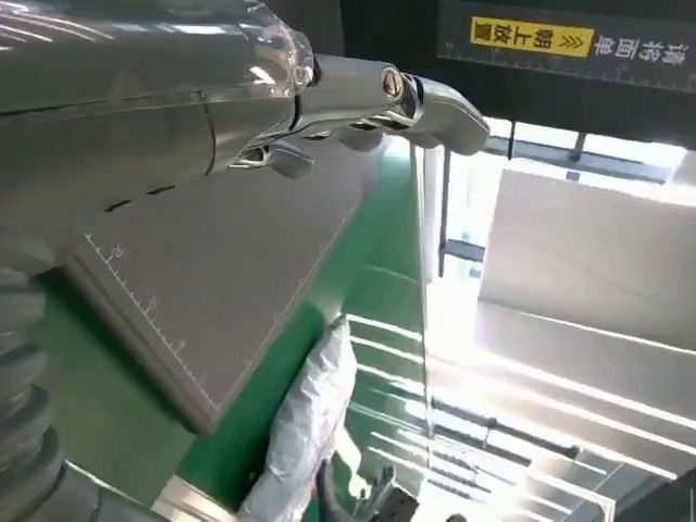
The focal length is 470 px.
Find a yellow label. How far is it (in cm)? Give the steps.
Location: (516, 35)
Opposite edges: (471, 30), (591, 43)
Size in the image = √((591 - 471)² + (43 - 30)²) = 121 px
Real size ≈ 9.0 cm
Distance from the camera = focal length · real size / size in the image = 470 · 9.0 / 121 = 35.0 cm
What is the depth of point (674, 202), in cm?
233.8
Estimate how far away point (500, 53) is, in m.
0.370
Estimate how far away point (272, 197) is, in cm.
39.1
